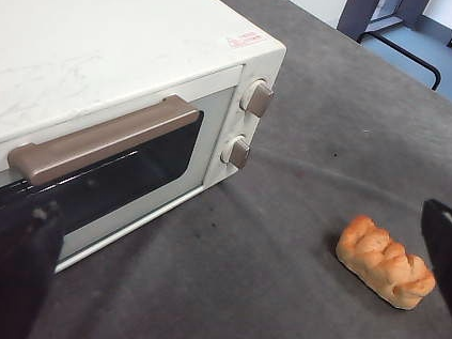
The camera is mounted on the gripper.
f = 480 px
> What's the remaining forward stroke to the golden bread? (Unit: centimetres) Return JSON.
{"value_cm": 32}
> Camera view: the golden bread left or right of the gripper? Return JSON.
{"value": "right"}
> How far above or below the gripper's pointing line does the golden bread sit in the in-hand camera? (Unit: centimetres) Return JSON. Use signs: + is down.
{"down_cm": 27}
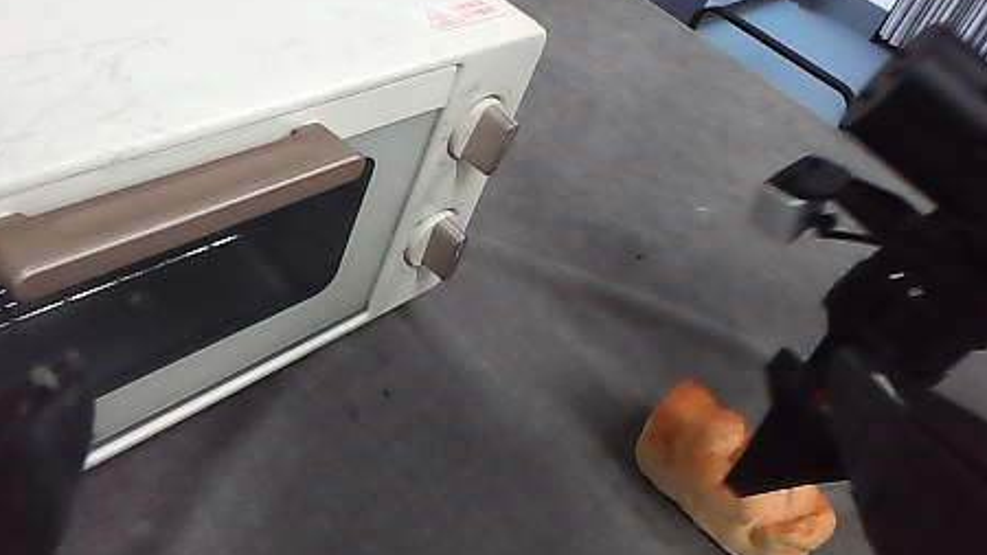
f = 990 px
> What's the remaining forward stroke to the handle? (Unit: centimetres) Return JSON.
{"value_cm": 18}
> Camera view: the handle left or right of the gripper? Return JSON.
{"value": "left"}
